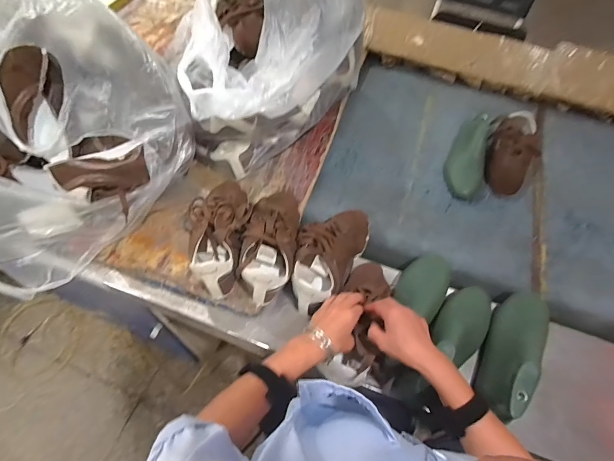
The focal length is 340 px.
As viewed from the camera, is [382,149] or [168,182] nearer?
[168,182]

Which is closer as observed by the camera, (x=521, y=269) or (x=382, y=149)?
(x=521, y=269)

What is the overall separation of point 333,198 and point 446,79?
1.842ft

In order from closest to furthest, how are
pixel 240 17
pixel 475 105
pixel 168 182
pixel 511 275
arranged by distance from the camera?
pixel 168 182
pixel 511 275
pixel 240 17
pixel 475 105

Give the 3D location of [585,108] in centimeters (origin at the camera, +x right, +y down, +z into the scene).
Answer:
(80.0, -34.8, 98.7)

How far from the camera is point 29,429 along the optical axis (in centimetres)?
110.3

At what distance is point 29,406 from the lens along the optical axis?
1.132m

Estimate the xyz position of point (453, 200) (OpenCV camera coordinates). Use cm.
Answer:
(35.7, -7.4, 83.8)

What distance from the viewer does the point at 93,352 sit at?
1193 millimetres

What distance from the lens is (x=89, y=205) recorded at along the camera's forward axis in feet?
1.981

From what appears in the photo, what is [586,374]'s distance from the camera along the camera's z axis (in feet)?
2.014

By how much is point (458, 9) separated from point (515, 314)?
1.415 metres

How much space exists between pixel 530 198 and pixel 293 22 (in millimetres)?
684

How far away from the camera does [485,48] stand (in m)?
1.019

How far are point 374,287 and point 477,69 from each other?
0.824m

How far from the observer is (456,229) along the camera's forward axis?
0.784 m

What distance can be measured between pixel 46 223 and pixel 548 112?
128.1cm

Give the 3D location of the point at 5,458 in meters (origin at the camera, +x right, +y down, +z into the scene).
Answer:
(-0.936, 0.705, 1.067)

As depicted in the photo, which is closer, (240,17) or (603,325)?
(603,325)

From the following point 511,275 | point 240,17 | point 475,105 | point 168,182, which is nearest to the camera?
point 168,182

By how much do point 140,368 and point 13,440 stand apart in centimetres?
40.9

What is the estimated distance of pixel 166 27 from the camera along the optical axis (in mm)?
1065

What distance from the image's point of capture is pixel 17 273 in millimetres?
617
